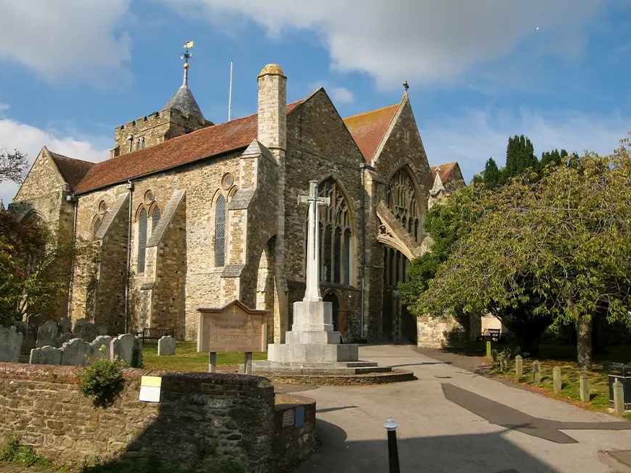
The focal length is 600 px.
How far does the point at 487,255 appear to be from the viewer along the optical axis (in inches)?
621

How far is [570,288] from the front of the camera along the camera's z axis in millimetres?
15153

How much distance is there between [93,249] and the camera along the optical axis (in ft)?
94.6

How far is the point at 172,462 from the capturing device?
7.58 metres

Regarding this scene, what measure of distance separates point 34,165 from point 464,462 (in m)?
36.1

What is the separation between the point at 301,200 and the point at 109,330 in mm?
16843

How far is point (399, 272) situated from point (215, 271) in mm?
10229

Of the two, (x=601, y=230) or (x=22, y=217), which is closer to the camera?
(x=601, y=230)

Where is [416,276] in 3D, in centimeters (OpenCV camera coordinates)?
(429, 170, 2548)

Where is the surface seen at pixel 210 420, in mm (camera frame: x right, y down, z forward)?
(-1320, 2310, 7501)

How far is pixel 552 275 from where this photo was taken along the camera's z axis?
15064mm

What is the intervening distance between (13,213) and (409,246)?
23.8 meters

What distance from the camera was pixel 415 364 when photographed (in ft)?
64.3

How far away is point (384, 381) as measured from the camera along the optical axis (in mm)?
14768

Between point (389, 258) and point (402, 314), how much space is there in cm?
294

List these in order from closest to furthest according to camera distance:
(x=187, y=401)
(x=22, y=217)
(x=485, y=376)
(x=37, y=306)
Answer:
(x=187, y=401) → (x=485, y=376) → (x=37, y=306) → (x=22, y=217)

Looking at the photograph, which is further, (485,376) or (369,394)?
(485,376)

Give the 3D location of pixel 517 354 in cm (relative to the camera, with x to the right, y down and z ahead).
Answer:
(727, 424, 2159)

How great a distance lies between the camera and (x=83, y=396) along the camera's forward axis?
8373mm

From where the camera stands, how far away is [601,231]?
1480cm

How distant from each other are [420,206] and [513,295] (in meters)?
16.8

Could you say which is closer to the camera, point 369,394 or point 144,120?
point 369,394

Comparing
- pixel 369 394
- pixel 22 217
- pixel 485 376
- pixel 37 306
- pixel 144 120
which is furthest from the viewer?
pixel 144 120
